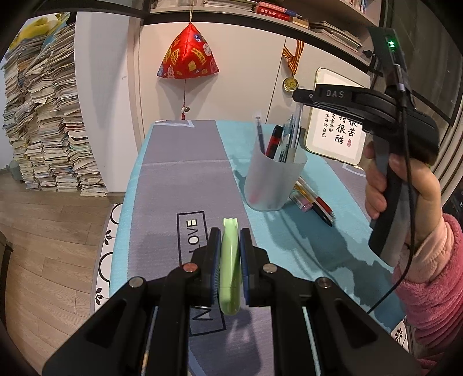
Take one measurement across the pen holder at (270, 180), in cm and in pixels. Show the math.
Real span ≈ 6.9 cm
Edges: (247, 172), (294, 184)
Apparent span = √((294 - 247)² + (184 - 172)²) = 49 px
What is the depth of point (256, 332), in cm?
14.3
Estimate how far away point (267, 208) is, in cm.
26.6
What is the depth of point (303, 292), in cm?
6.6
